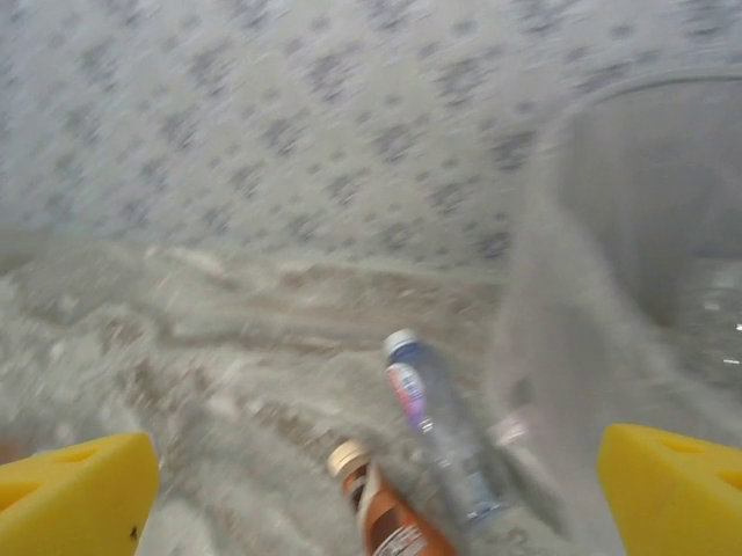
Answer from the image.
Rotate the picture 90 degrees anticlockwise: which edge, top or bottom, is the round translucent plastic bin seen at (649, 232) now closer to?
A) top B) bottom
A
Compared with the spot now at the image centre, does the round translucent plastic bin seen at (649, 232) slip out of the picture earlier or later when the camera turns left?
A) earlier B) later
A
